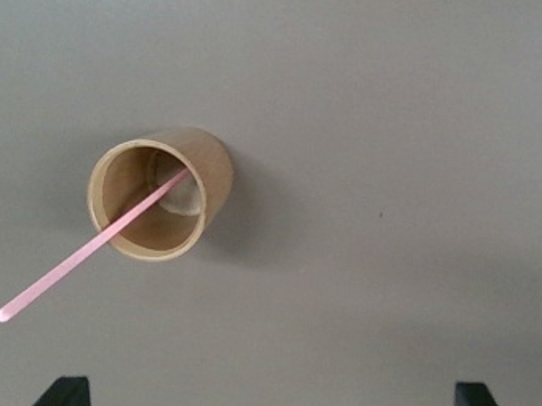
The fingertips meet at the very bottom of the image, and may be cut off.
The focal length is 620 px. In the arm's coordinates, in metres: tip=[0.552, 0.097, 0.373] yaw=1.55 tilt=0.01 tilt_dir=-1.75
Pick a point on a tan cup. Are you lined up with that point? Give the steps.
Tan cup: at (135, 167)
Spot straight below the gripper: (305, 189)
Error right in the image ≈ -0.130 m
Error up in the image ≈ 0.027 m
Image right, in the arm's axes = (cos(yaw), sin(yaw)) = (cos(1.55), sin(1.55)) = (0.021, 1.000)
Image up, in the arm's axes = (-sin(yaw), cos(yaw)) = (-1.000, 0.021)
Move = error right × image right + error up × image up = -0.130 × (0.021, 1.000) + 0.027 × (-1.000, 0.021) = (-0.030, -0.129) m
New position = tip + move = (0.552, 0.097) + (-0.030, -0.129) = (0.522, -0.032) m
Length of the move = √((-0.030)² + (-0.129)²) = 0.132 m
Lined up (within 0.02 m)? 0.132 ≥ 0.02, so no
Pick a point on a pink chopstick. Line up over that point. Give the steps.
Pink chopstick: at (82, 254)
Spot straight below the gripper: (305, 189)
Error right in the image ≈ -0.141 m
Error up in the image ≈ -0.020 m
Image right, in the arm's axes = (cos(yaw), sin(yaw)) = (cos(1.55), sin(1.55)) = (0.021, 1.000)
Image up, in the arm's axes = (-sin(yaw), cos(yaw)) = (-1.000, 0.021)
Move = error right × image right + error up × image up = -0.141 × (0.021, 1.000) + (-0.020) × (-1.000, 0.021) = (0.017, -0.141) m
New position = tip + move = (0.552, 0.097) + (0.017, -0.141) = (0.569, -0.044) m
Length of the move = √(0.017² + (-0.141)²) = 0.142 m
Lined up already (within 0.02 m)? 0.142 ≥ 0.02, so no
